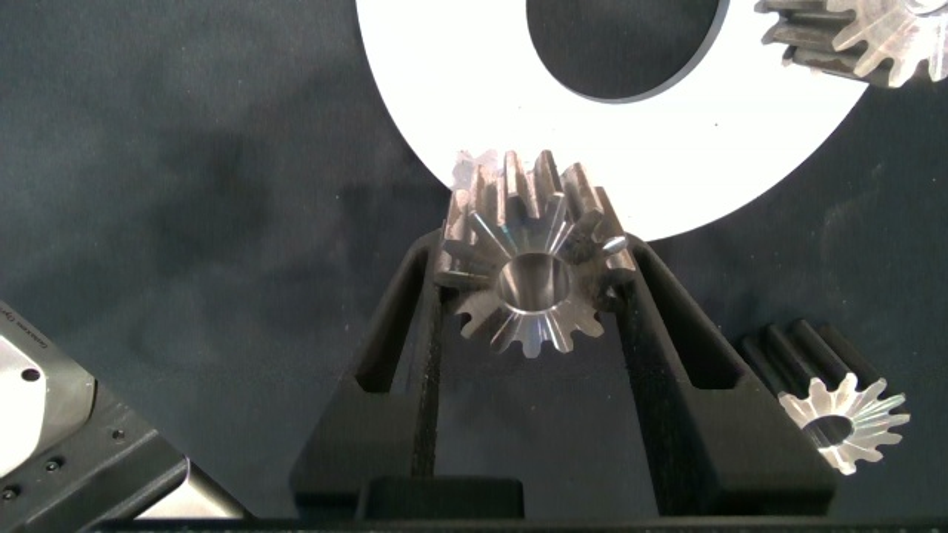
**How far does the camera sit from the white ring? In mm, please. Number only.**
130

